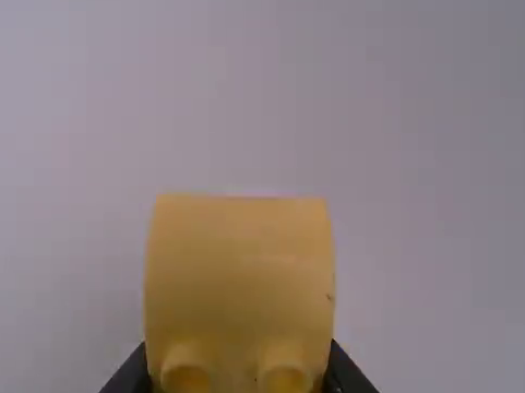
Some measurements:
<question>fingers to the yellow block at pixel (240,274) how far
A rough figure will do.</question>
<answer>about 3 cm</answer>
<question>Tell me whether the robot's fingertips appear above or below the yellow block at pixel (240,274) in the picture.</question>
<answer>below</answer>
